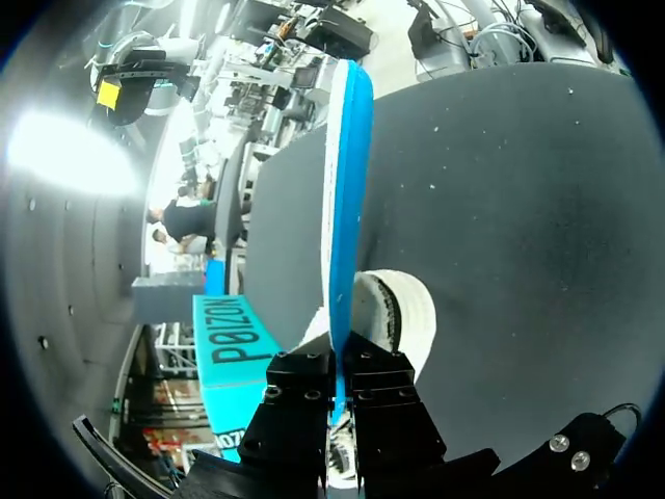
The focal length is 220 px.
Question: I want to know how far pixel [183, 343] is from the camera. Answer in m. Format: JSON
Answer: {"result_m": 3.155}

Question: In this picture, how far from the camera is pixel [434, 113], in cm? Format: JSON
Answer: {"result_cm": 14.6}

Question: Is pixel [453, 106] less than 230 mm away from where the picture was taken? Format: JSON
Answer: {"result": true}

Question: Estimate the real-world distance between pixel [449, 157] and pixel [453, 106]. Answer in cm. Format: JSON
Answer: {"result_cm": 5.0}

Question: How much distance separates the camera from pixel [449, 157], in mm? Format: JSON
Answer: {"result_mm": 138}

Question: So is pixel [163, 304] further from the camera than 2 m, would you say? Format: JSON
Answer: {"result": false}

